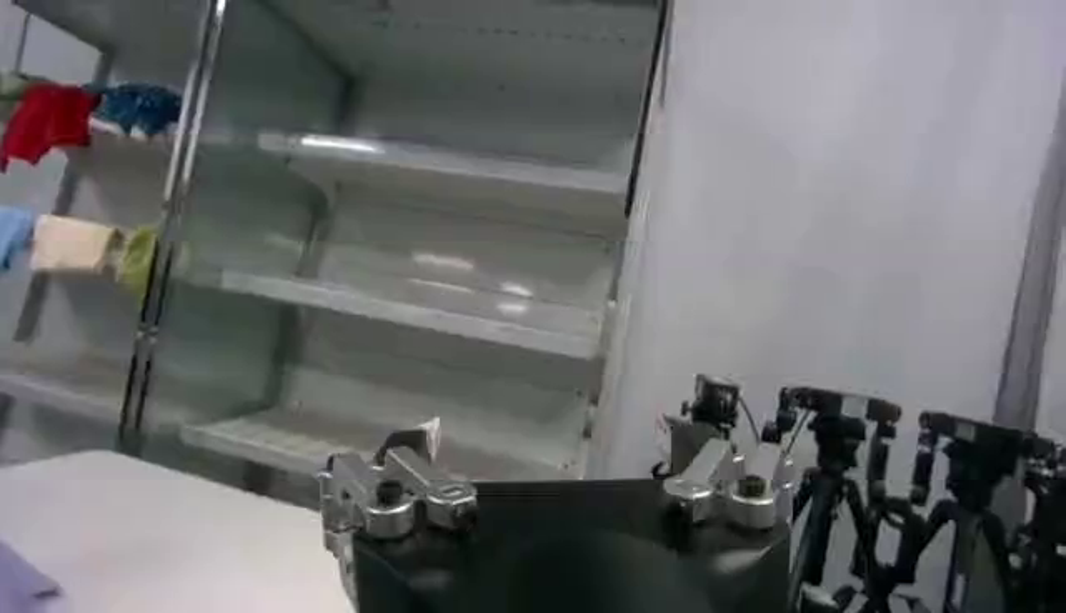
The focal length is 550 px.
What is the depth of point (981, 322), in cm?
150.3
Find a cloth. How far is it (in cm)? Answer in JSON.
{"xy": [50, 120], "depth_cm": 144.1}
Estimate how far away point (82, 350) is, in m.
1.750
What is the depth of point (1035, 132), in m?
1.486
